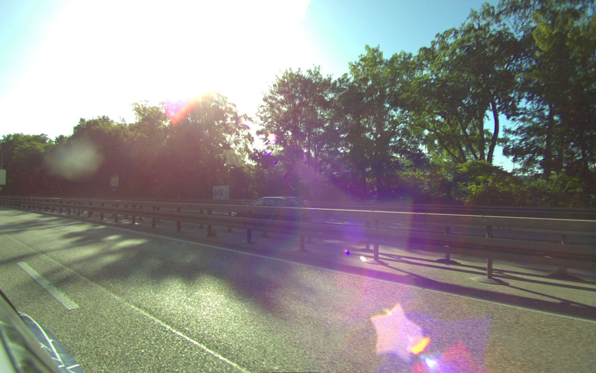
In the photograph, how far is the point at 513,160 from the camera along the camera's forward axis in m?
19.5

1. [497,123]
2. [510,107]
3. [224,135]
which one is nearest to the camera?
[510,107]

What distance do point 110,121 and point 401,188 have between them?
207 ft

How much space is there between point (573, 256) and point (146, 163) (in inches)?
2005

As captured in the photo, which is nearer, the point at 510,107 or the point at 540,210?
the point at 540,210

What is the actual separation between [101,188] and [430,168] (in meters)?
59.2

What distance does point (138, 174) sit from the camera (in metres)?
49.1

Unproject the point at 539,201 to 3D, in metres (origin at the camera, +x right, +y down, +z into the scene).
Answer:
(14.14, 0.90, 17.81)

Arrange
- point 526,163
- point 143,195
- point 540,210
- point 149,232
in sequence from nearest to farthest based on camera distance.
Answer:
1. point 149,232
2. point 540,210
3. point 526,163
4. point 143,195

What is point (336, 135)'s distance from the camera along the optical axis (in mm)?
26079

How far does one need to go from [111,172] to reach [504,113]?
2051 inches

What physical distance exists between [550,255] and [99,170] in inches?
2254

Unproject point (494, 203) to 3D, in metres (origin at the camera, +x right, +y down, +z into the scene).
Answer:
(12.28, 1.09, 18.92)

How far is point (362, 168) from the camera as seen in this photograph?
24.9 meters

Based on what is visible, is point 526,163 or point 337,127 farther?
point 337,127

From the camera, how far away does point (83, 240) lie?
9.52 metres

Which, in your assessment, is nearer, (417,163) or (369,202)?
(417,163)

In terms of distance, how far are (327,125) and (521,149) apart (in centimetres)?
1384

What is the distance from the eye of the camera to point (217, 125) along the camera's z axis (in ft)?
120

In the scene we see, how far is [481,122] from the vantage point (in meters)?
28.4

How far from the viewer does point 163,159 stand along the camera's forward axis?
1533 inches

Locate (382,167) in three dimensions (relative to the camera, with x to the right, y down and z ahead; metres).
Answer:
(7.47, -1.47, 26.05)

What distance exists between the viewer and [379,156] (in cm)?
2585
